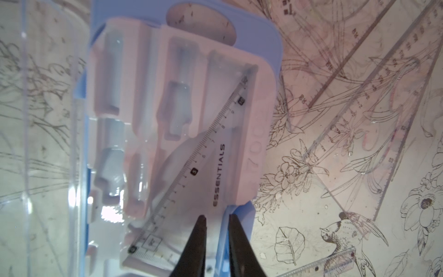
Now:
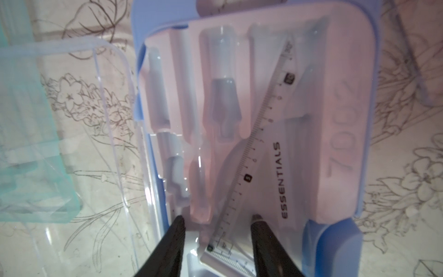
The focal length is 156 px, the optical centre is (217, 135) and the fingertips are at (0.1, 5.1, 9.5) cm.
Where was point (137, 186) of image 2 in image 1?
[43, 172]
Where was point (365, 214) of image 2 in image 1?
[255, 199]
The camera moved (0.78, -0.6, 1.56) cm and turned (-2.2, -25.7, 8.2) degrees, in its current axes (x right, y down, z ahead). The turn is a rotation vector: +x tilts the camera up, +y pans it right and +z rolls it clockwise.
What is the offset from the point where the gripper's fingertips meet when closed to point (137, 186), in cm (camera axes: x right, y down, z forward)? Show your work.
In image 1: (43, 172)
Lens distortion: small
With the camera's turn undone = (43, 172) rotated by (2.2, 25.7, -8.2) degrees = (157, 170)
Parallax in x = 157 − 137 = 20 px
Pixels from centre = 157 − 217 = -60 px
Depth = (focal length × move right − pixels from centre × move ahead) / parallax = (156 × 0.78 − (-60) × 1.56) / 20 = (121.68 − (-93.6)) / 20 = 215.28 / 20 = 10.8 cm
Right of the camera ≈ -5.5 cm
Down from the camera ≈ 3.3 cm
Offset = (right, down, depth) − fingertips = (-5.5, 3.3, 10.8) − (0.1, 5.1, 9.5) = (-5.6, -1.8, 1.3) cm
Between the fingers? no
